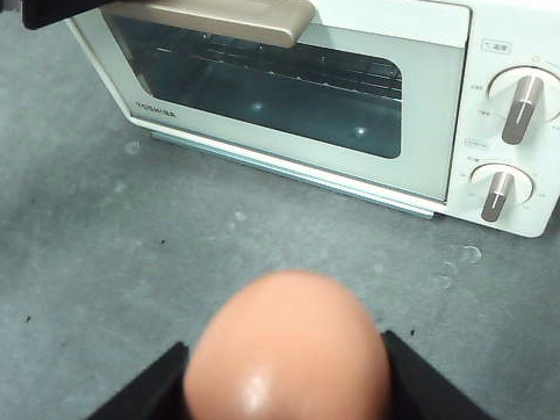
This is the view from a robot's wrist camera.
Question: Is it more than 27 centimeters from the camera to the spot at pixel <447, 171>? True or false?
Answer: true

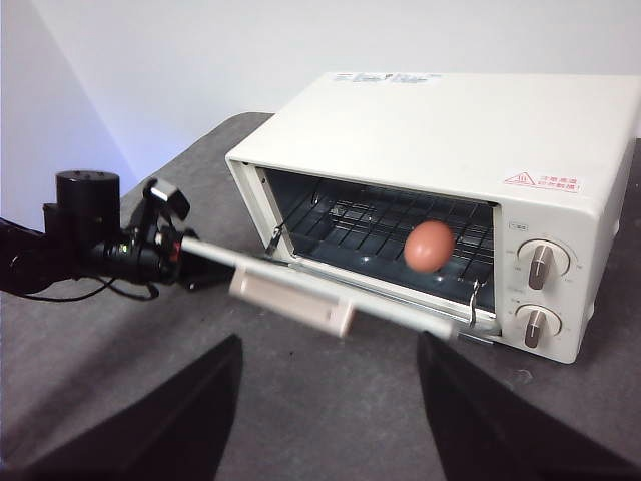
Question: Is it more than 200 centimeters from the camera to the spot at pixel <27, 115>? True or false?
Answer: false

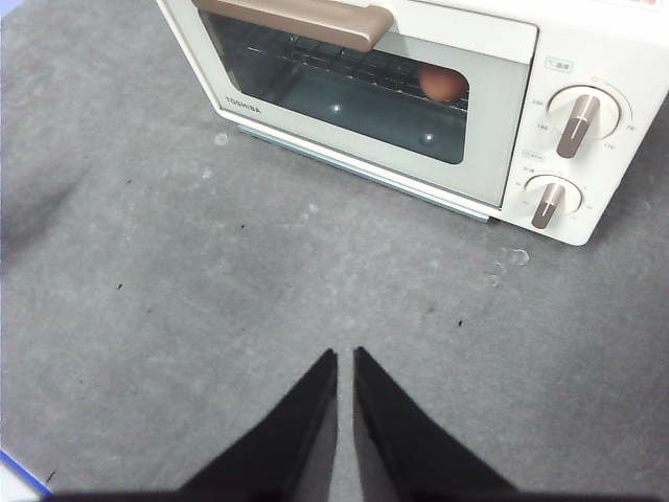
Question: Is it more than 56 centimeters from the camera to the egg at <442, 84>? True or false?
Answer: false

